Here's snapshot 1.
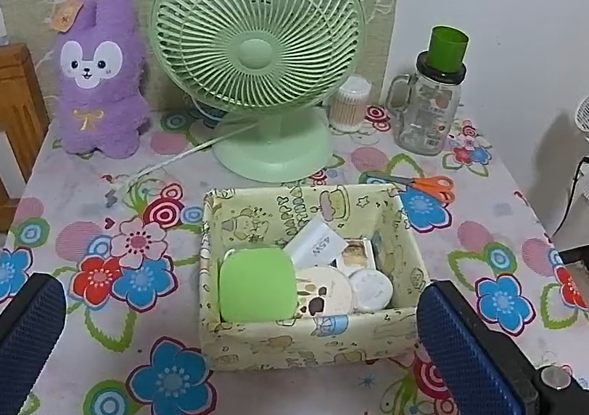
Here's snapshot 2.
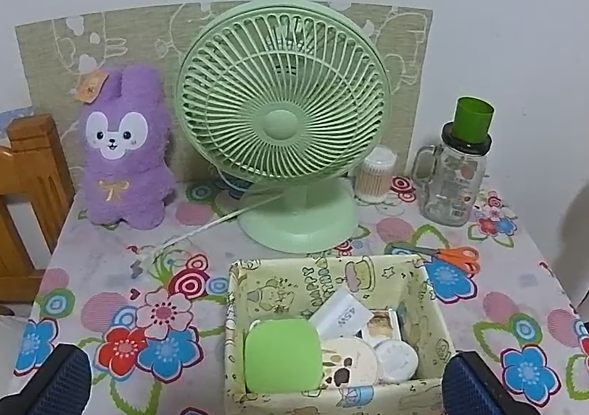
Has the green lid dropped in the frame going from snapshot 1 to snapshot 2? yes
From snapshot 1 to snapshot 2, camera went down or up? up
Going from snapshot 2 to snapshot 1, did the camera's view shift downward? yes
